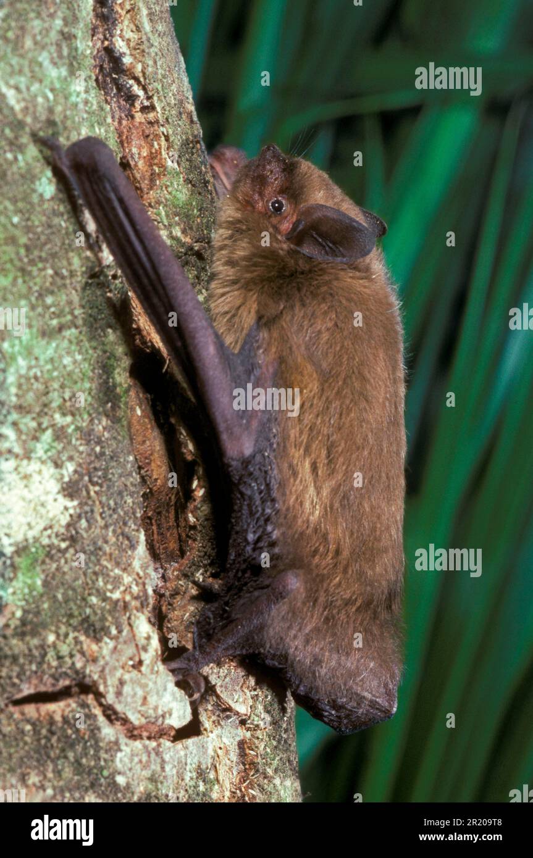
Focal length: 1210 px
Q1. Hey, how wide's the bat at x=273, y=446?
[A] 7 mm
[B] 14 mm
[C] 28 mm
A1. C

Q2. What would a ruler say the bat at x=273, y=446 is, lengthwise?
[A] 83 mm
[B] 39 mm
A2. A

